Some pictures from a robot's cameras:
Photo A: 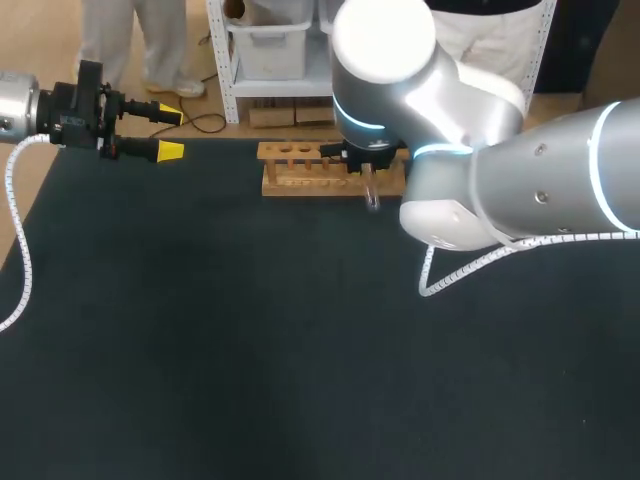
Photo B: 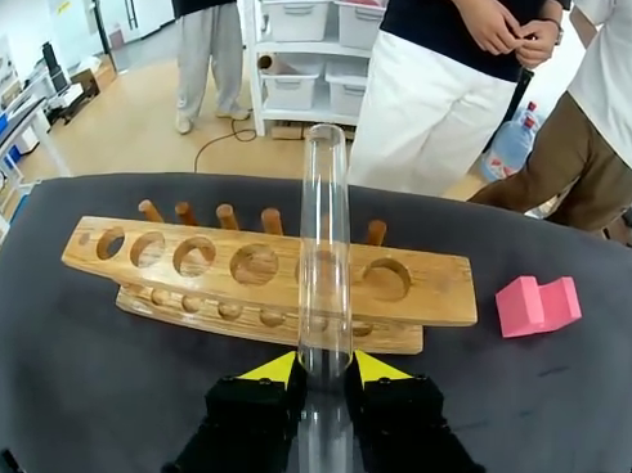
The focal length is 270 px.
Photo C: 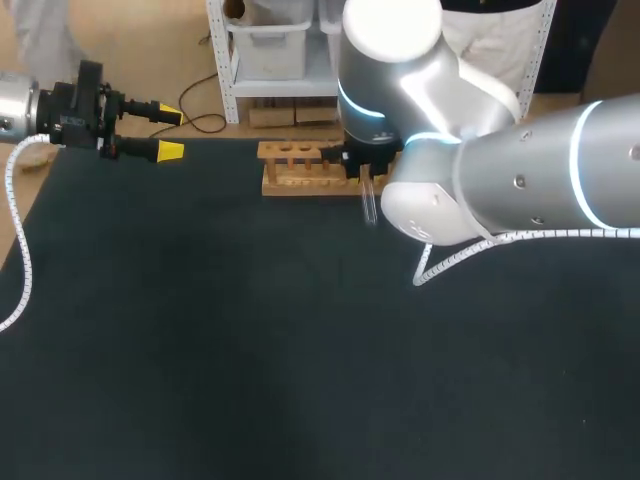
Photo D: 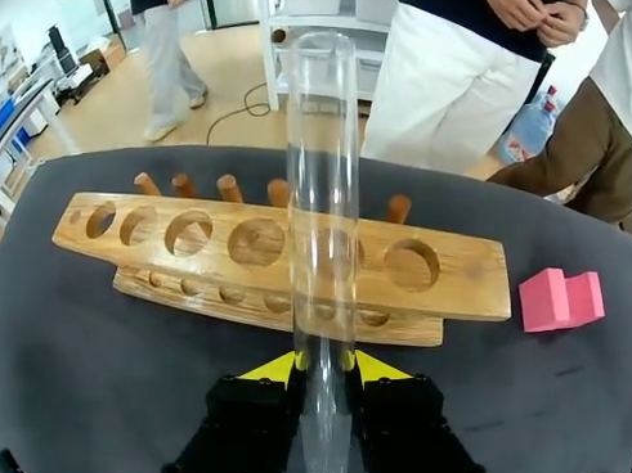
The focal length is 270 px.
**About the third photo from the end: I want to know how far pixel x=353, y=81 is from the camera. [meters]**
1.163 m

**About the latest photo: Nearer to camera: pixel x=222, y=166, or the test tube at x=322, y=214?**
the test tube at x=322, y=214

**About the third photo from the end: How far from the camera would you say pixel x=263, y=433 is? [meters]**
0.058 m

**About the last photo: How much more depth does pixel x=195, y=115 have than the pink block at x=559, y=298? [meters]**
1.343 m

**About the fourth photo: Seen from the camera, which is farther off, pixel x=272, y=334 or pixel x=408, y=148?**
pixel x=408, y=148

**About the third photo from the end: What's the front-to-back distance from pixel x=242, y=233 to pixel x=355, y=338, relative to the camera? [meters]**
0.042 m

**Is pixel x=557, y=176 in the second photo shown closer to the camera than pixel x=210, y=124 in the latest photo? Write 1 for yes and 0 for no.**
1

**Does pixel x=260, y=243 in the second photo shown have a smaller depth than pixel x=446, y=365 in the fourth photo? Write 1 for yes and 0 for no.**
1

